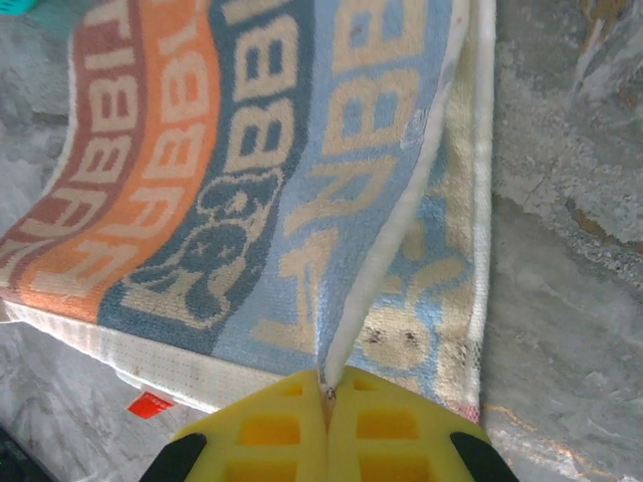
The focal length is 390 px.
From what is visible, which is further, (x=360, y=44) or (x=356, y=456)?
(x=360, y=44)

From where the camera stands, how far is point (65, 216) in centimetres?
23.0

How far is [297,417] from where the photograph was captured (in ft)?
0.230

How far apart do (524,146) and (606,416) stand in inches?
3.63

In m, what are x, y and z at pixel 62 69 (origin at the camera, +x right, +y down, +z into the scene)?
(-0.219, -0.145, 0.326)

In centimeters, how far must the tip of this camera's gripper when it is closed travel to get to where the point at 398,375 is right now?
6.6

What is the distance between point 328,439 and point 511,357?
0.103 meters

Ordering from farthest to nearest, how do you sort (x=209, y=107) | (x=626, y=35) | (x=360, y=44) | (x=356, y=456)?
1. (x=209, y=107)
2. (x=360, y=44)
3. (x=626, y=35)
4. (x=356, y=456)

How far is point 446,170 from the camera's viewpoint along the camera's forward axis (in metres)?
0.146

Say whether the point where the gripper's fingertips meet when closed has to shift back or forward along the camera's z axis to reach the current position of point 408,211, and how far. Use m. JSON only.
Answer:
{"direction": "forward", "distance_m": 0.038}

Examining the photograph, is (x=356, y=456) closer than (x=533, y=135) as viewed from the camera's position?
Yes

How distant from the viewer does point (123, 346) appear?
0.454 ft

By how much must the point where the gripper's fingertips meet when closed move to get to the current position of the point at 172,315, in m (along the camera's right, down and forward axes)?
(-0.054, -0.009, 0.045)

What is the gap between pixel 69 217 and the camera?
0.229 metres

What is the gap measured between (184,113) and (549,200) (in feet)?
0.615

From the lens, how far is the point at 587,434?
0.128m

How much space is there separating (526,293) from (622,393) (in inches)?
1.57

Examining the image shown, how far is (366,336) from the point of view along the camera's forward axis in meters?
0.156

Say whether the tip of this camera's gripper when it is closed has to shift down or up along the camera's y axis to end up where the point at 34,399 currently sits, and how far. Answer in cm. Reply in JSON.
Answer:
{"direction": "down", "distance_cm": 12.0}

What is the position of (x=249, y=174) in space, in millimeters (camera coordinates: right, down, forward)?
(-35, -32, 186)

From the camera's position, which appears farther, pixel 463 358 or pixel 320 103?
pixel 320 103

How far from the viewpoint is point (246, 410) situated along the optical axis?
0.072 metres

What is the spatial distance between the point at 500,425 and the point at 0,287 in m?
0.227

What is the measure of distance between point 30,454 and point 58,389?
0.109m

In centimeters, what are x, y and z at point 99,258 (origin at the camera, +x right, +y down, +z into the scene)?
(-10.5, 0.8, 18.4)

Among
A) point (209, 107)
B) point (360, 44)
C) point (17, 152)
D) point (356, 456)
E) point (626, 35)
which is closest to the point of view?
point (356, 456)

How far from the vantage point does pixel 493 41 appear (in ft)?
0.455
